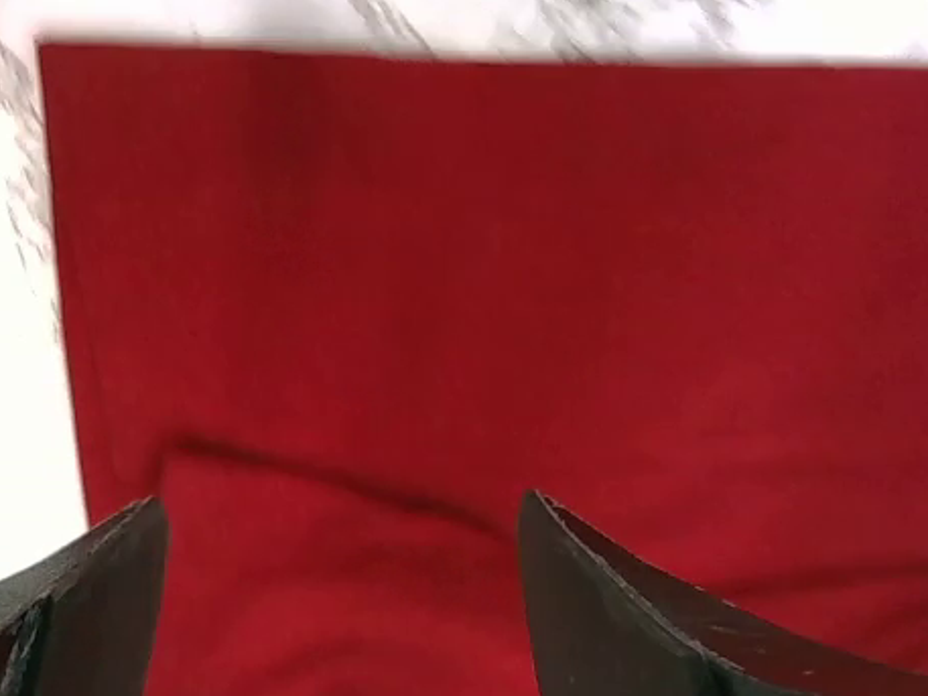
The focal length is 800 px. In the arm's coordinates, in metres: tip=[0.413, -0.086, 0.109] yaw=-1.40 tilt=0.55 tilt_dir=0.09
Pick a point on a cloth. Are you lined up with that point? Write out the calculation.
Cloth: at (378, 299)
Spot straight below the gripper: (326, 375)
Error right in the picture ≈ 0.016 m
Error up in the picture ≈ 0.023 m
Picture right, in the arm's axes = (cos(yaw), sin(yaw)) = (cos(-1.40), sin(-1.40)) = (0.170, -0.985)
Picture up, in the arm's axes = (-sin(yaw), cos(yaw)) = (0.985, 0.170)
Move = error right × picture right + error up × picture up = 0.016 × (0.170, -0.985) + 0.023 × (0.985, 0.170) = (0.025, -0.012) m
Target = tip + move = (0.413, -0.086) + (0.025, -0.012) = (0.438, -0.098) m
Distance to move = √(0.025² + (-0.012)²) = 0.028 m
Lined up (within 0.02 m)? 0.028 ≥ 0.02, so no
